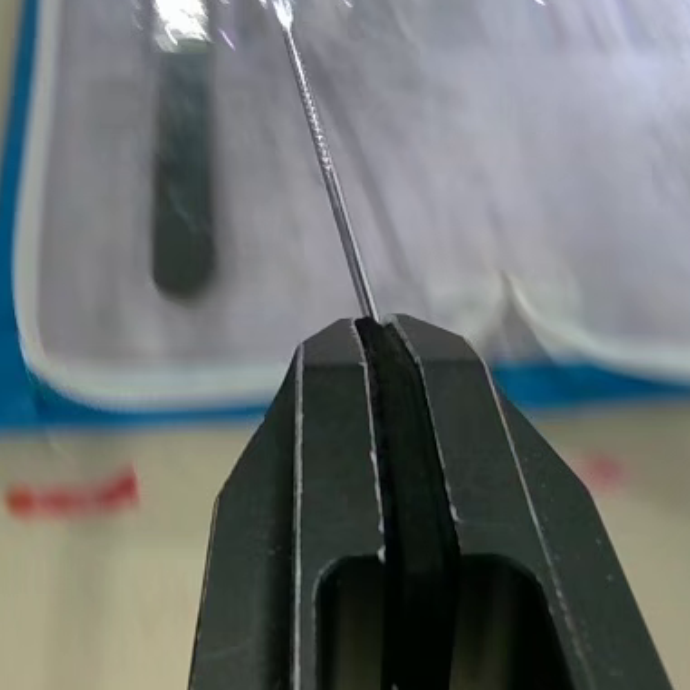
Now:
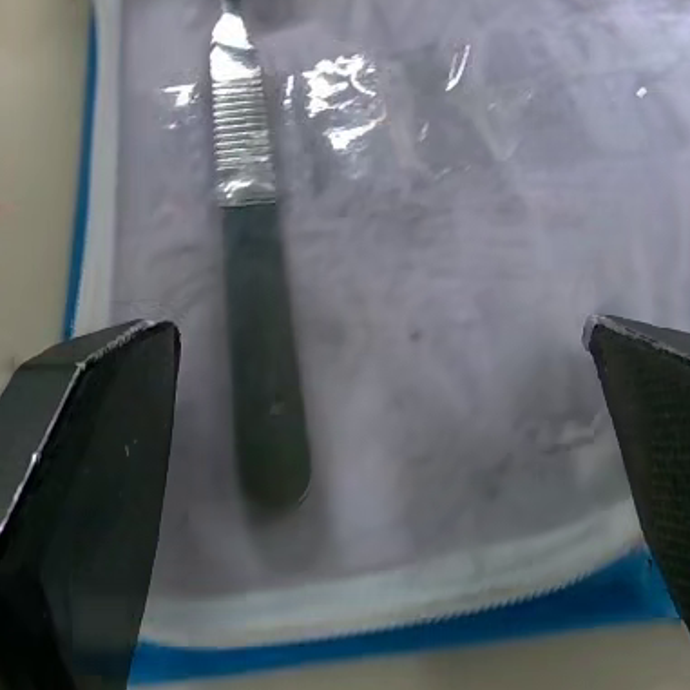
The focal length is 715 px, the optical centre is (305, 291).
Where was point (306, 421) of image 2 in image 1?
[216, 237]
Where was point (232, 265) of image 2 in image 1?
[163, 100]
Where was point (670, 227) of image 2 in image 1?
[538, 115]
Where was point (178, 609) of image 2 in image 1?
[95, 375]
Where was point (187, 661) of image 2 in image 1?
[99, 418]
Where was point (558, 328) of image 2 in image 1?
[434, 185]
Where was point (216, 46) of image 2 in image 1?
out of view
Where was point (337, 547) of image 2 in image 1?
[232, 338]
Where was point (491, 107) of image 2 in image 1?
out of view
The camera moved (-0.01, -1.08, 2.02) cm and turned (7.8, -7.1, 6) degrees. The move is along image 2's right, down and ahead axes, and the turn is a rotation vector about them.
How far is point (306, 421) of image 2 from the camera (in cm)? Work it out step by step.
Match in image 1: (216, 237)
Lens distortion: small
With the camera's turn undone = (216, 237) rotated by (-7.8, 7.1, -6) degrees = (305, 339)
Parallax in y = 339 - 421 = -82 px
Pixels from centre = 339 - 291 = 48 px
Depth = (focal length · move down - pixels from centre · move ahead) / parallax = (715 · (-1.08) - 48 · 2.02) / (-82) = (-772.2 - 96.96) / (-82) = -869.16 / (-82) = 10.6 cm
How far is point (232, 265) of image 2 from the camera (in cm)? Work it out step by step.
Match in image 1: (163, 100)
Lens distortion: small
With the camera's turn undone = (163, 100) rotated by (-7.8, 7.1, -6) degrees = (242, 214)
Parallax in y = 214 - 265 = -51 px
Pixels from centre = 214 - 291 = -77 px
Depth = (focal length · move down - pixels from centre · move ahead) / parallax = (715 · (-1.08) - (-77) · 2.02) / (-51) = (-772.2 - (-155.54)) / (-51) = -616.66 / (-51) = 12.1 cm
